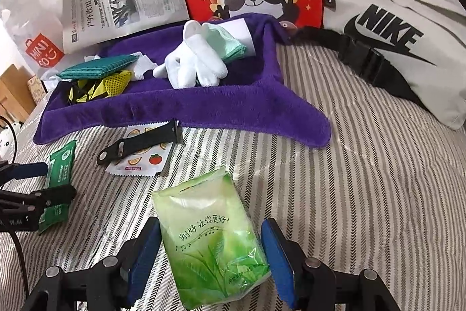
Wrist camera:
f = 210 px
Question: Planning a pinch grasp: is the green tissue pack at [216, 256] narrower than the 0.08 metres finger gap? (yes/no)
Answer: yes

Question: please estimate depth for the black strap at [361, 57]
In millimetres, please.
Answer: 182 millimetres

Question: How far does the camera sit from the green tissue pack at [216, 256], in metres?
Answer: 0.094 metres

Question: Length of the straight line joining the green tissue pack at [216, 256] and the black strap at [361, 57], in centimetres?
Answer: 27.6 centimetres

